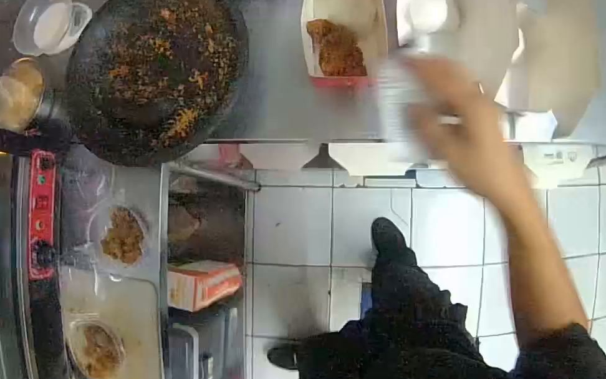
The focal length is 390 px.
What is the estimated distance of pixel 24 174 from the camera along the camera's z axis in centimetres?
52.4

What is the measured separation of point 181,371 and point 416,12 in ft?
3.363

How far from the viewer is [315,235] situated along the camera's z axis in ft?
4.669

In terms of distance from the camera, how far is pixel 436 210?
4.587 ft

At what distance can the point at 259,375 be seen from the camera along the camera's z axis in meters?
1.385

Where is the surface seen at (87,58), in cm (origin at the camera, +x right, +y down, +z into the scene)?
(-39.1, -23.2, 59.0)

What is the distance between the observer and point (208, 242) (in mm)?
1335

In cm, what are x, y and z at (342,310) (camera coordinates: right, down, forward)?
(15.3, 46.2, 141.5)

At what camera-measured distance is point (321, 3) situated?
1.952 ft

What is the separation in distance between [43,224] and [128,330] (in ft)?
0.795

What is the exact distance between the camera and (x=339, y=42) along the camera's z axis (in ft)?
1.850

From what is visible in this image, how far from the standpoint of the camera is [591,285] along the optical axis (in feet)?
4.135

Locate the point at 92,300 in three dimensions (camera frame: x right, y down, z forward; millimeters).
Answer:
(-388, 213, 620)

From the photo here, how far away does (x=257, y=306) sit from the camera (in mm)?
1424

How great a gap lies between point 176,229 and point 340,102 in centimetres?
75.5
